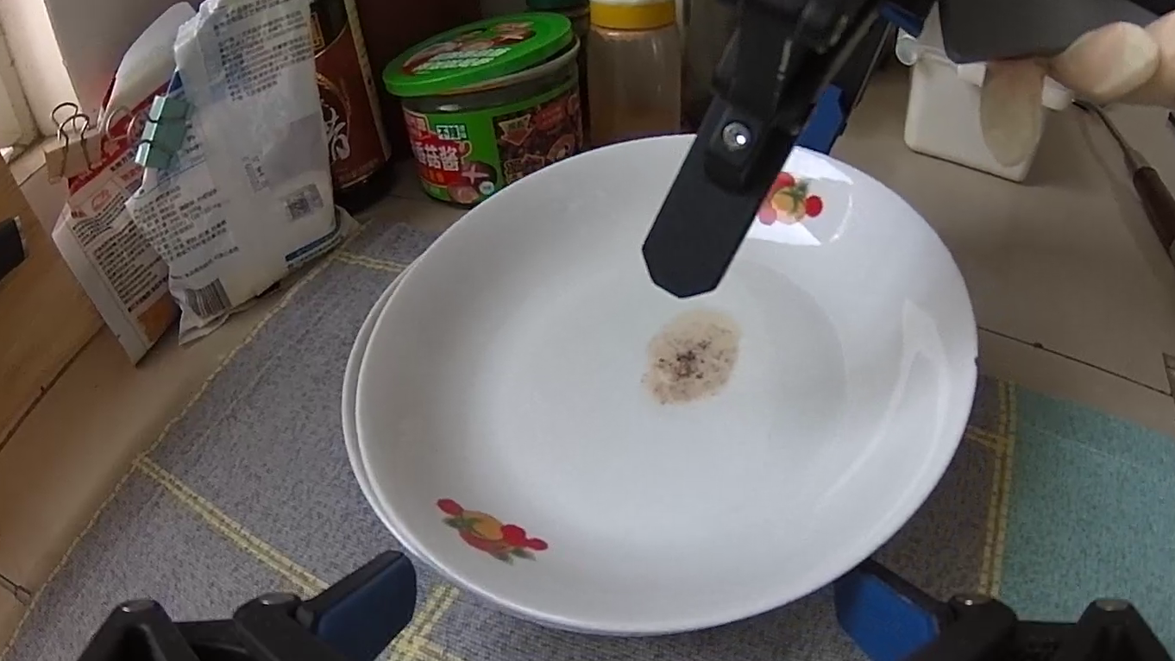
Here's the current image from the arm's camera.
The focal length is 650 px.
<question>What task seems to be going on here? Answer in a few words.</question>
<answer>Possibly cleaning a dirty plate</answer>
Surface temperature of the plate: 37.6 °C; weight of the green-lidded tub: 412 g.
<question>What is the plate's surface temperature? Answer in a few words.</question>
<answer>37.6 °C</answer>
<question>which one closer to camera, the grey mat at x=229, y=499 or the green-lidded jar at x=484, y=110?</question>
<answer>grey mat</answer>
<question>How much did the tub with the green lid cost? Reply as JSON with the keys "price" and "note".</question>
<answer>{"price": null, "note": "The photo doesn't show what the tub cost."}</answer>
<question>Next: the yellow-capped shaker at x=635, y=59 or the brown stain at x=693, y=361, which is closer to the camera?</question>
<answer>brown stain</answer>
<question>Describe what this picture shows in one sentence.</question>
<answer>A white plate with fruit decorations and a brownish spot in it sits on a cloth mat, with a black tool held over it and food packages and containers behind.</answer>
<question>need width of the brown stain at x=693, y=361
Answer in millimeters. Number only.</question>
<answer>27</answer>
